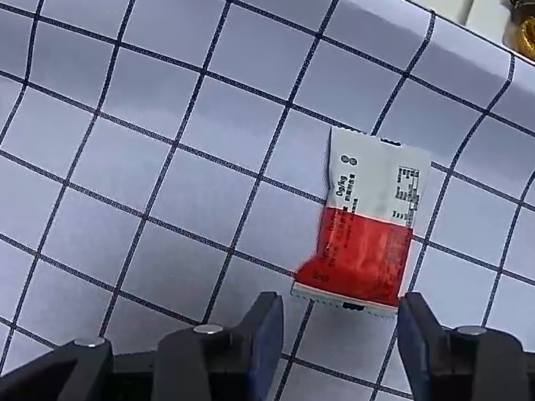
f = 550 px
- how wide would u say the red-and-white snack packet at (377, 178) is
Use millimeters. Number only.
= 41
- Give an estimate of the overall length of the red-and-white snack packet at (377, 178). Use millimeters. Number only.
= 75
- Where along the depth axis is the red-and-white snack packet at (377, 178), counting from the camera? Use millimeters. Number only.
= 237
